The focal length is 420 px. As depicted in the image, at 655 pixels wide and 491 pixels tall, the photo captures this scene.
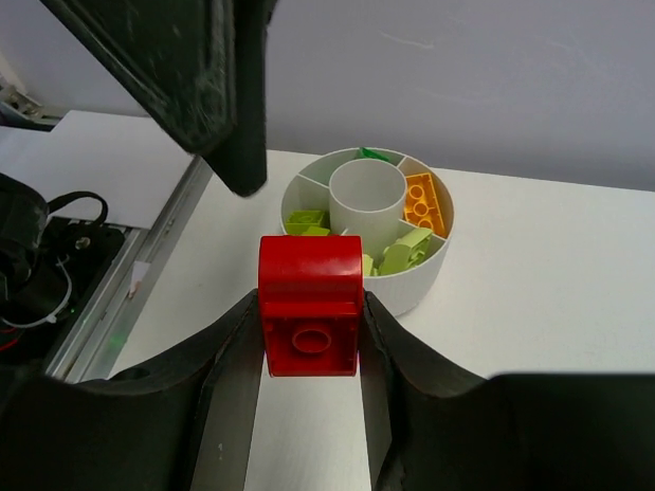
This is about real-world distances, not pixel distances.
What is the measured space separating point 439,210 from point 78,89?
0.541 m

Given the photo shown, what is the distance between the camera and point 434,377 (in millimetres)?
74

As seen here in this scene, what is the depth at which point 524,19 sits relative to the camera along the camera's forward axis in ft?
1.334

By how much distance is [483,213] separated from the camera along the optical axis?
18.34 inches

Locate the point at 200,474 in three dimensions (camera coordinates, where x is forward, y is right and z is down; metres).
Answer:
(0.070, -0.022, 0.040)

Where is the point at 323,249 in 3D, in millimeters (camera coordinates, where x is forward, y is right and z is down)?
(127, -1, 1)

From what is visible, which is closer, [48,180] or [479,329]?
[479,329]

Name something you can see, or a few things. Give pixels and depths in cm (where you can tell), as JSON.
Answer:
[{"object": "orange brick", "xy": [423, 201], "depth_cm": 37.7}, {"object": "white dish", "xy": [420, 278], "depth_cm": 32.8}, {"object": "dark green brick", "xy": [373, 156]}, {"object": "red brick", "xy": [309, 272], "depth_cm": 12.4}]

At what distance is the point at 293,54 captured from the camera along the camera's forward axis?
19.08 inches

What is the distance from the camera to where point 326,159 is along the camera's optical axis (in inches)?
15.62

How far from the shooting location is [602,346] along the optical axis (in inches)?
14.34

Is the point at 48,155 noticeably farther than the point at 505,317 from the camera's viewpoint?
Yes

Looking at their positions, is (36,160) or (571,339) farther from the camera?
(36,160)

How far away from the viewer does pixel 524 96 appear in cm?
46.4

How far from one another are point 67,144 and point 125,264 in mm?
240

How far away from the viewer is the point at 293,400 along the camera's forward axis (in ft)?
1.136

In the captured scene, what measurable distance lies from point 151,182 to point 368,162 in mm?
299

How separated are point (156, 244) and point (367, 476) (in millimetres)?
330
